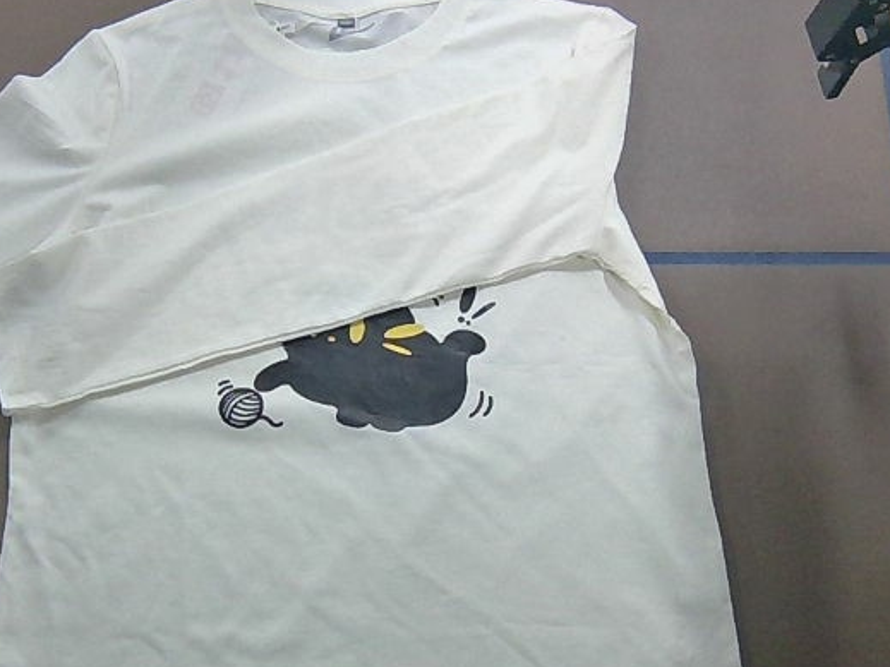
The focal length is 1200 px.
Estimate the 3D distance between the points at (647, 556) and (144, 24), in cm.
57.7
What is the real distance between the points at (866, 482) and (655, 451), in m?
0.15
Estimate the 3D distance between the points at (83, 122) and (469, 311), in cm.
33.7
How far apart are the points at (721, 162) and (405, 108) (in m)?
0.25
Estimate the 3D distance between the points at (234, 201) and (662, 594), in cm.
42.5
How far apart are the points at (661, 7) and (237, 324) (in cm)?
43.8
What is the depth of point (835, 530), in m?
0.83
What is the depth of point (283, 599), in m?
0.80
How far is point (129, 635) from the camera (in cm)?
79.6
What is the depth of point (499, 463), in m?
0.84
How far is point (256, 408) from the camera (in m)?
0.85
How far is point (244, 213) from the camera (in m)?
0.90
